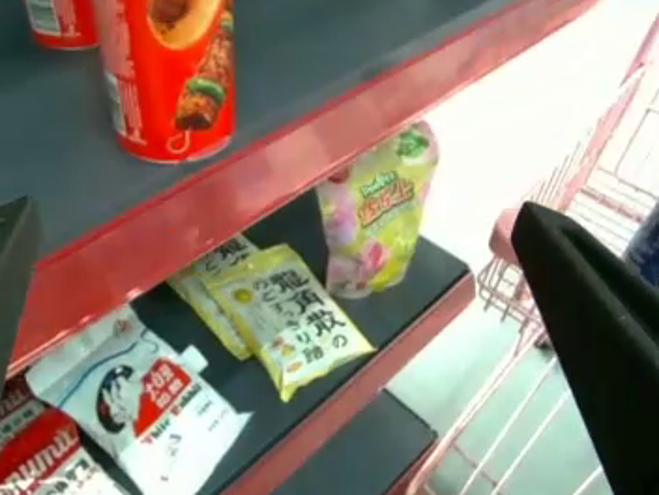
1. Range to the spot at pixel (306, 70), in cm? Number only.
38.0
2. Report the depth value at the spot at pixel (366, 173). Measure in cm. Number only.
71.5
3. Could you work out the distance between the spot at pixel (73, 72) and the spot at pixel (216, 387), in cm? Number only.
40.6
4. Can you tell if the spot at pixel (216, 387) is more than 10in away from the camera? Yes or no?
Yes
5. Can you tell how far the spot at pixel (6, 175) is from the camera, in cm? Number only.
29.8
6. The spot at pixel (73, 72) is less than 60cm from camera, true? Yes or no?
Yes
